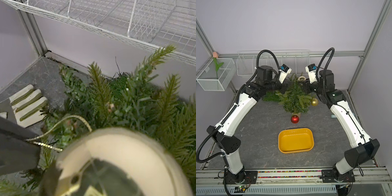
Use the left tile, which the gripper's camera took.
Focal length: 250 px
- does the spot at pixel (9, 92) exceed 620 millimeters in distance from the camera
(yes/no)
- yes
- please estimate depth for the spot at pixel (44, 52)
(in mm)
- Around 905 millimeters.
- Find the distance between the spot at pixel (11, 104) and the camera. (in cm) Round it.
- Its depth is about 74 centimeters.
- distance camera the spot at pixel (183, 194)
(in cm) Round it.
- 8 centimeters from the camera.
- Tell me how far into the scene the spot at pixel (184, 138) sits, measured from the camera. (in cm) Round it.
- 20 centimeters from the camera.
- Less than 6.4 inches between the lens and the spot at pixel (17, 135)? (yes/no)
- yes
